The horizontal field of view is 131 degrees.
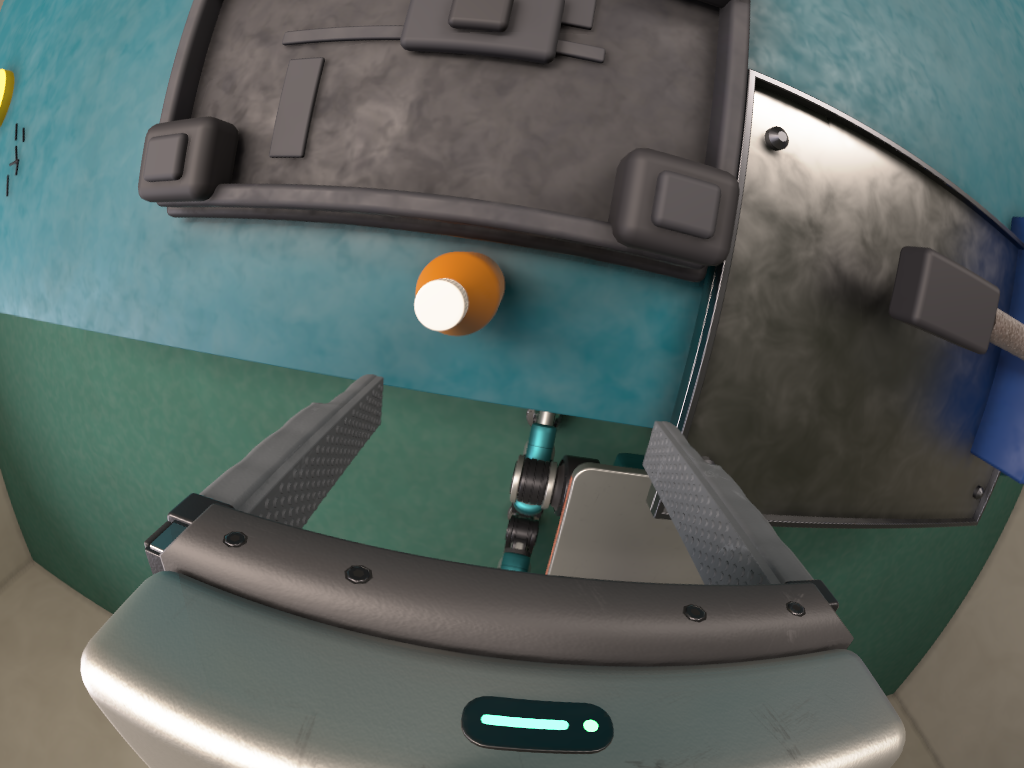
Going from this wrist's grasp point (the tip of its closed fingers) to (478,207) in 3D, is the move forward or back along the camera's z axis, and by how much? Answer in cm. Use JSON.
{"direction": "forward", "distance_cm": 17.9}

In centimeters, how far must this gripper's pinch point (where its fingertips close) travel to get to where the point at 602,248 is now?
27.6

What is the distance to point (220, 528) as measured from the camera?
67 millimetres

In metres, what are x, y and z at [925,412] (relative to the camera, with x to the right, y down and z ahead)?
(0.639, 0.044, 0.484)

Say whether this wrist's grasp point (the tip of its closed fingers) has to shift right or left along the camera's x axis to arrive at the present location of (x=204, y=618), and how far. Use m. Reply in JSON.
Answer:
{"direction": "left", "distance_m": 0.046}

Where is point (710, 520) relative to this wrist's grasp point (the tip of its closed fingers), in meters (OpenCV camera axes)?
(0.063, 0.027, -0.074)

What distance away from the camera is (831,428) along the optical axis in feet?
1.616

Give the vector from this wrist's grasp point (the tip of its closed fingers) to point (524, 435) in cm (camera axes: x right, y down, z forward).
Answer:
(3.4, 13.2, 109.7)

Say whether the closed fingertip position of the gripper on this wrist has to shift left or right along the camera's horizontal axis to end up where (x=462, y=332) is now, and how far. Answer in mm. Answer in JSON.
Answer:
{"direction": "left", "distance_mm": 43}

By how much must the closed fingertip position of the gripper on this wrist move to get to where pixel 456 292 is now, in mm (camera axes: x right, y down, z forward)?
(-38, -77, 77)

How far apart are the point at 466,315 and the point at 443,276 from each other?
0.111ft

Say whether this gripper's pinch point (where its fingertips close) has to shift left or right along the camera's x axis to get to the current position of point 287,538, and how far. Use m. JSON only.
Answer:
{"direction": "left", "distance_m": 0.043}

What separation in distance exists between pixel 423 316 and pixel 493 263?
6.25 inches

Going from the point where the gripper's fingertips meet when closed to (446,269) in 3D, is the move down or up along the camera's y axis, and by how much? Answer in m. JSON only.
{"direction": "up", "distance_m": 0.105}

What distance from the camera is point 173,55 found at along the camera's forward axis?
1.252ft

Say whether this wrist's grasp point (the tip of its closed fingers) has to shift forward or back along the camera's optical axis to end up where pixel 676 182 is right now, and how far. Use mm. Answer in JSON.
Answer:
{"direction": "forward", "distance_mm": 129}

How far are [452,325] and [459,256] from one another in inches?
3.38

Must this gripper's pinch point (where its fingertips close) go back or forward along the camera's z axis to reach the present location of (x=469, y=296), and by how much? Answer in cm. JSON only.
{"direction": "forward", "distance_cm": 11.4}

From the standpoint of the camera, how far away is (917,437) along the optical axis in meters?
0.496

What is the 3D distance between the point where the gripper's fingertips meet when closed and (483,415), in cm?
108.8
